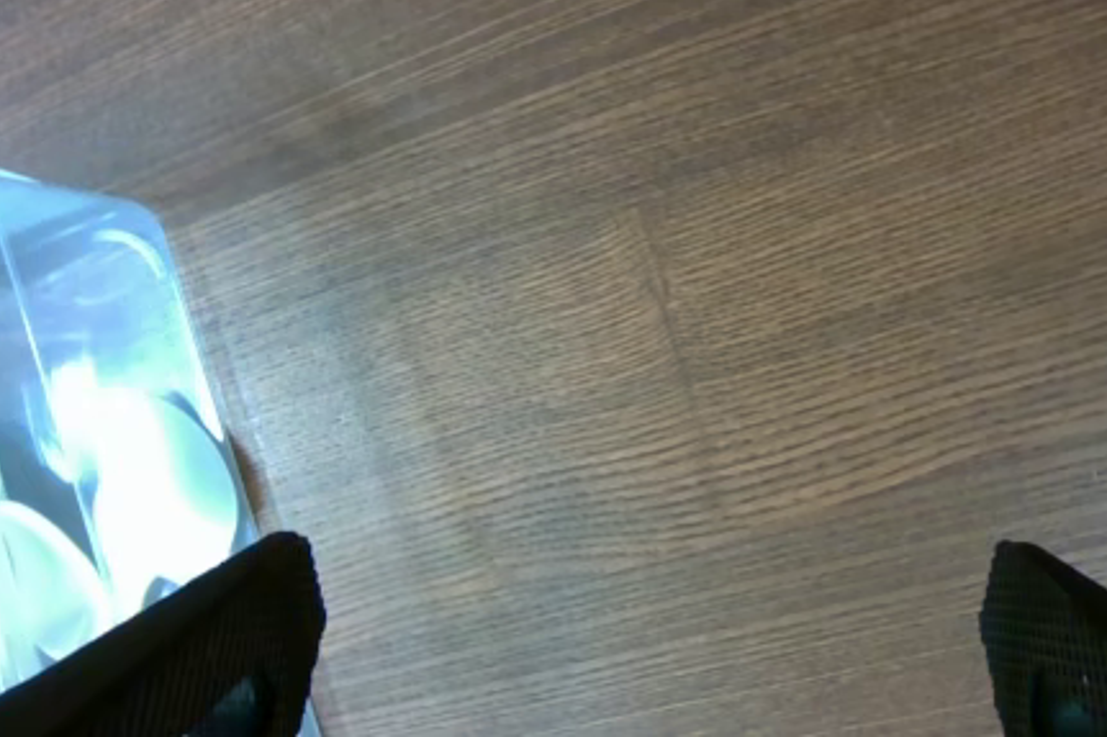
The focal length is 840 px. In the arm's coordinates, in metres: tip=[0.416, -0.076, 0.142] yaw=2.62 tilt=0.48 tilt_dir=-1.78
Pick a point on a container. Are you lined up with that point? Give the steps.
Container: pixel (37, 481)
Where the gripper would land: (734, 408)
Error right in the image: about -0.238 m
Error up in the image: about -0.032 m
Image right, in the arm's axes = (cos(yaw), sin(yaw)) = (cos(2.62), sin(2.62)) = (-0.867, 0.498)
Image up, in the arm's axes = (-sin(yaw), cos(yaw)) = (-0.498, -0.867)
Move = error right * image right + error up * image up = -0.238 * (-0.867, 0.498) + (-0.032) * (-0.498, -0.867) = (0.222, -0.091) m
Goal = tip + move = (0.416, -0.076) + (0.222, -0.091) = (0.638, -0.167) m
Length of the move = sqrt(0.222^2 + (-0.091)^2) = 0.240 m
Lined up (within 0.02 m)? 0.240 >= 0.02, so no
